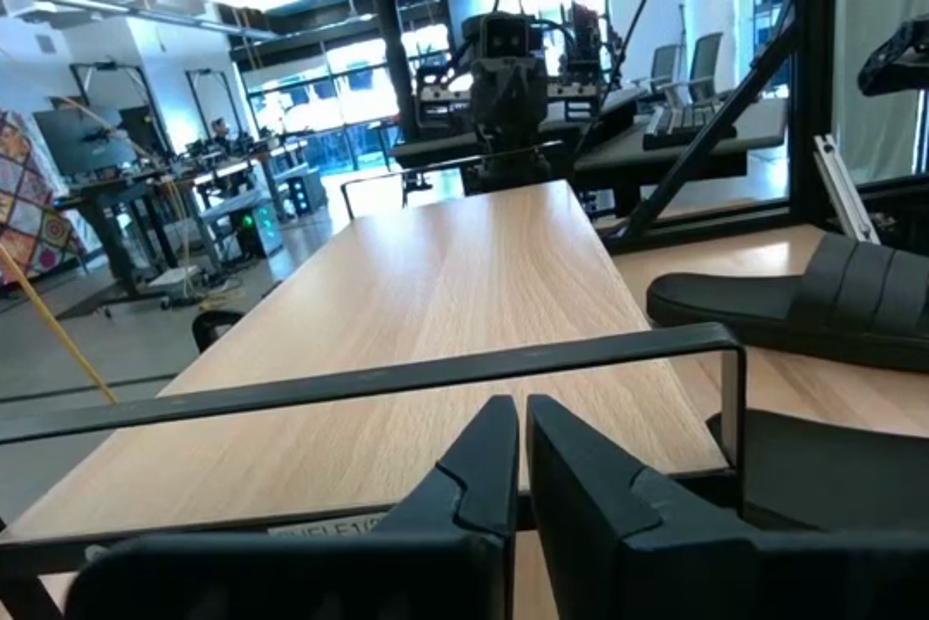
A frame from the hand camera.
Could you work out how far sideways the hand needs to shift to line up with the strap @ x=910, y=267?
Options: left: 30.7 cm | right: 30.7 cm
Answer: right: 30.7 cm
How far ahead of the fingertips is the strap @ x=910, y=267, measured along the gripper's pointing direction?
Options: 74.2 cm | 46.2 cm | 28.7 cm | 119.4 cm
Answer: 28.7 cm
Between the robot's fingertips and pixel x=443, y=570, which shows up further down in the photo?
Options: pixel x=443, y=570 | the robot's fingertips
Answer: pixel x=443, y=570
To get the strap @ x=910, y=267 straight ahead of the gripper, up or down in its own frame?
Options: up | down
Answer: down
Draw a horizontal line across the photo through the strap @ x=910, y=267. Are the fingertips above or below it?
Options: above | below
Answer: below
